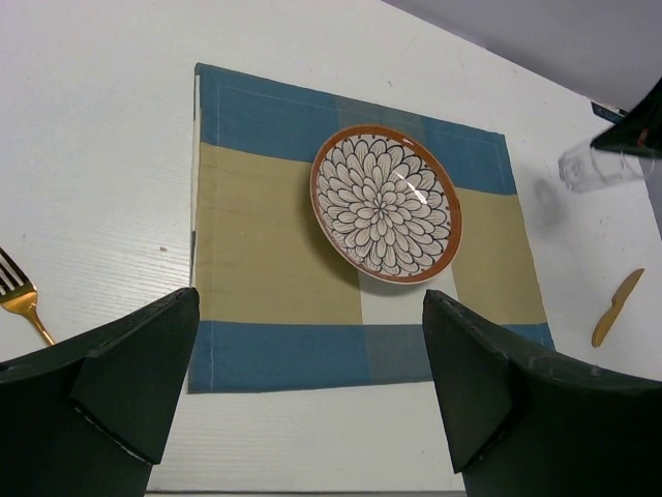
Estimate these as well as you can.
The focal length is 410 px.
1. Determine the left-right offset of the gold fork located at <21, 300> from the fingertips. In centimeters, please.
left 24.9 centimetres
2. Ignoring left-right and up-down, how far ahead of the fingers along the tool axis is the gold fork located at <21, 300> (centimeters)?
~9.9 centimetres
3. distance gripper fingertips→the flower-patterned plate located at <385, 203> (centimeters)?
~37.9 centimetres
